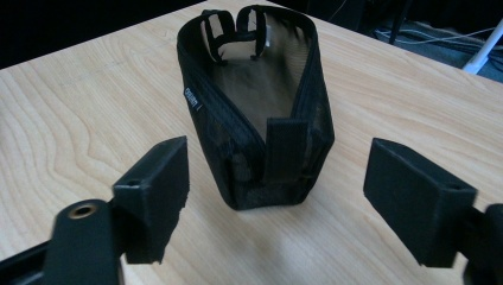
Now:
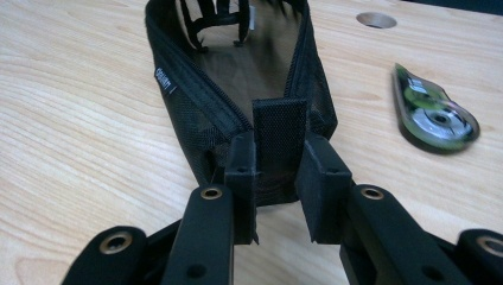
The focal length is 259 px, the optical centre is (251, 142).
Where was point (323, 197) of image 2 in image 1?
on the gripper
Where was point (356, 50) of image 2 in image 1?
out of view
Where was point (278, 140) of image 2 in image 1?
moved
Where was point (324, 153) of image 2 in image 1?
on the gripper
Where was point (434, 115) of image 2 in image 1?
out of view
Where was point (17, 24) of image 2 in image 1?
[126, 99]
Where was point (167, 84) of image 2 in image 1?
moved
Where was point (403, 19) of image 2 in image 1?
out of view
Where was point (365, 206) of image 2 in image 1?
on the gripper
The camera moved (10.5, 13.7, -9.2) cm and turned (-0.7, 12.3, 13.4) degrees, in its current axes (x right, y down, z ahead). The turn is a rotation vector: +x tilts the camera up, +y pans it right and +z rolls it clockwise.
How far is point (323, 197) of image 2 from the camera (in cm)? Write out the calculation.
In image 1: it moves with the camera, so can't triangulate
Depth by eye ≈ 7.5 cm
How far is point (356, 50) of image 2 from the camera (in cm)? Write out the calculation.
In image 1: out of view, so can't triangulate
Depth by eye ≈ 27.8 cm
